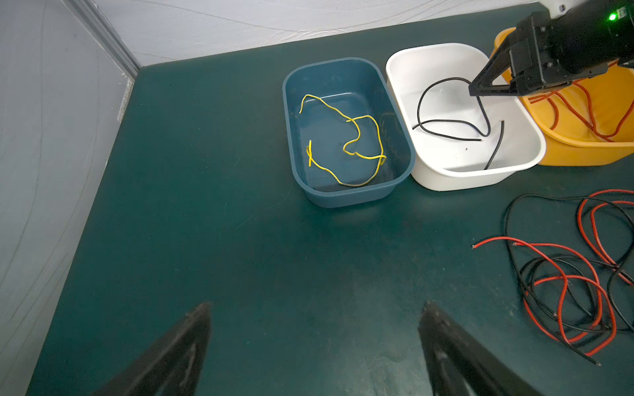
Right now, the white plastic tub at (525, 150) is 36.7 cm from the gripper tips.
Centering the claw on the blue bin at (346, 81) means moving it 6.9 cm to the right and 7.3 cm up.
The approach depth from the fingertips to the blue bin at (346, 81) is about 39.3 cm.
